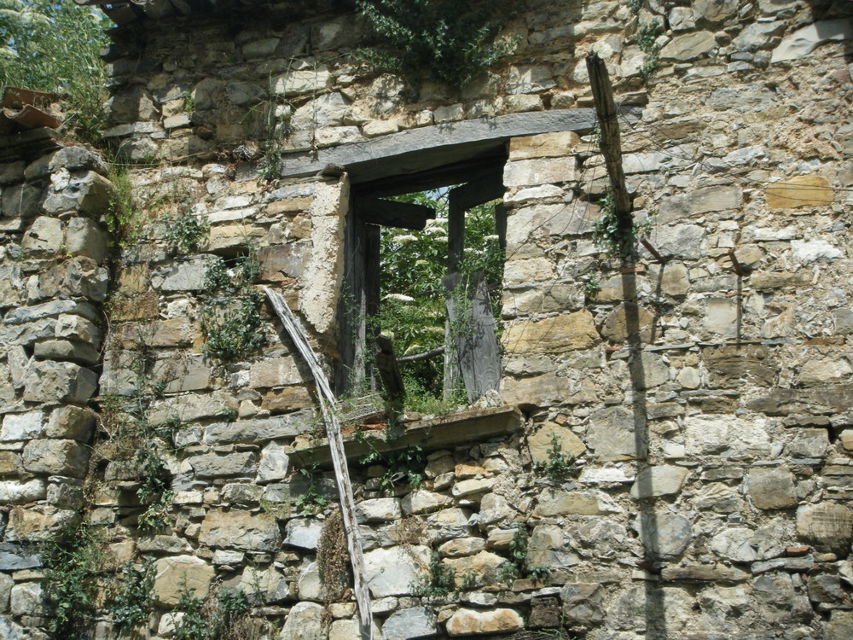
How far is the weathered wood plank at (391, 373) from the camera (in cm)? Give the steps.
Opposite edges: (379, 334), (400, 411)
Real span ≈ 38.8 cm
Span in pixels = sqrt((400 - 379)^2 + (411 - 334)^2) = 80 px
Focal length ≈ 880 px
Distance = focal length * real span / span in pixels = 880 * 38.8 / 80 = 426.8 cm
